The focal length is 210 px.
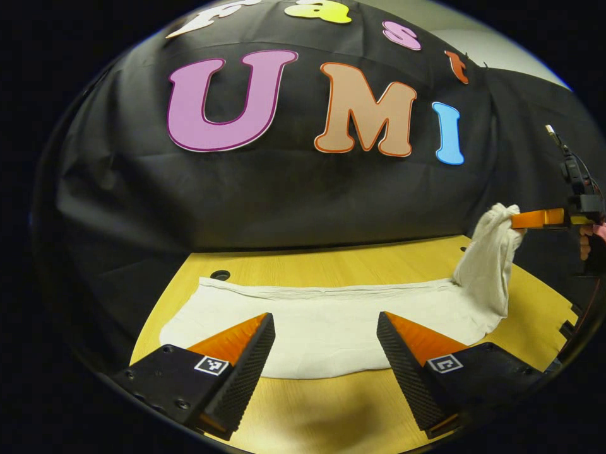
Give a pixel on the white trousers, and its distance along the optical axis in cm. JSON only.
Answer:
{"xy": [325, 319], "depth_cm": 33.9}

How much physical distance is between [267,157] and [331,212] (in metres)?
0.25

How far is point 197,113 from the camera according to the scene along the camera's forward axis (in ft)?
1.19

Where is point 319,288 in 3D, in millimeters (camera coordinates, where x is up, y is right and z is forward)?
(-157, 35, 433)

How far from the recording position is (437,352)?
0.227 feet

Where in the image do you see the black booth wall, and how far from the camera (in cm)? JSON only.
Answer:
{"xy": [274, 189], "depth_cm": 50.8}

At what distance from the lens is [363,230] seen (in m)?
0.61

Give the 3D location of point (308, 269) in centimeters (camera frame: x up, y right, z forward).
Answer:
(-12.9, 1.5, 52.9)

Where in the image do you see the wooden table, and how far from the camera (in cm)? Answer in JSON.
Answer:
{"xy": [325, 268], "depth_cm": 53.3}

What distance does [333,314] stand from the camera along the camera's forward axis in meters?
0.35

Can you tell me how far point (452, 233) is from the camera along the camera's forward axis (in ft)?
2.17

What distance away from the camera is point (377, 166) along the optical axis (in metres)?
0.52

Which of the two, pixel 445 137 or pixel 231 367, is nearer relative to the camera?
pixel 231 367

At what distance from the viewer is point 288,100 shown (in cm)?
39.3

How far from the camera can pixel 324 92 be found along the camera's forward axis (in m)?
0.40

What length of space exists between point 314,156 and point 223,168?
0.752 ft

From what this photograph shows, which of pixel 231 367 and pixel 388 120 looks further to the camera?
pixel 388 120

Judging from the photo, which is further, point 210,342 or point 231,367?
point 210,342

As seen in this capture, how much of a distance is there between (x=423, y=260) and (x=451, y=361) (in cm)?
57.8

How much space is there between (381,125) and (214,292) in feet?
2.10
